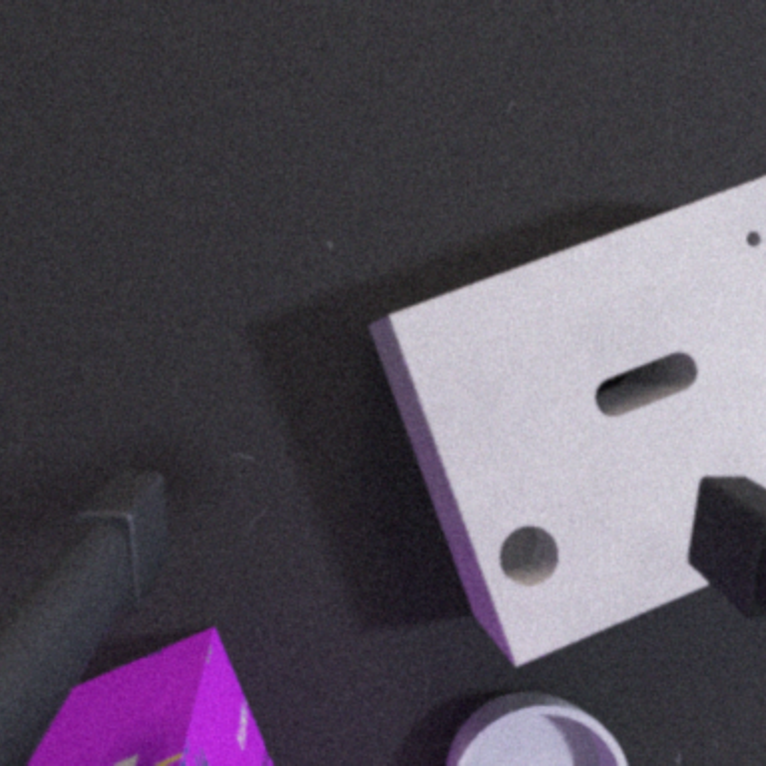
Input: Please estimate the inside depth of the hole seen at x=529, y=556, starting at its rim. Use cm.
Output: 1.4
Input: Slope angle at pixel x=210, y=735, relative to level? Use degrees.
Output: 90
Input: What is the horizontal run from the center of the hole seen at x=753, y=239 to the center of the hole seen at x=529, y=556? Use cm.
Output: 10.7
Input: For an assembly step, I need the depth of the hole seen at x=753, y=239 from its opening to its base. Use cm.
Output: 0.4
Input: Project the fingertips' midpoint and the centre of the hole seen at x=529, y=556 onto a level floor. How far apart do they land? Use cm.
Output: 4.7
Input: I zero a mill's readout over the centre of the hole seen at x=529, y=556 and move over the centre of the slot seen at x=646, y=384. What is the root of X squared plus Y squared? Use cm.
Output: 5.7
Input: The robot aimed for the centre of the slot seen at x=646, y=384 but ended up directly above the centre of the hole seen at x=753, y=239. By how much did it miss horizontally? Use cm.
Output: 5.0
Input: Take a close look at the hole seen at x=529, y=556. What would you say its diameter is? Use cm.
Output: 1.7
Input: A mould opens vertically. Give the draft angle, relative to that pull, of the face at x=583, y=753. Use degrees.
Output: 90
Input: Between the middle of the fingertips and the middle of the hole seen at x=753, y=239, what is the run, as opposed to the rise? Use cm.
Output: 12.1
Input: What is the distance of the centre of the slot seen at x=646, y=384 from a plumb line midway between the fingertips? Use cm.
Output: 7.7
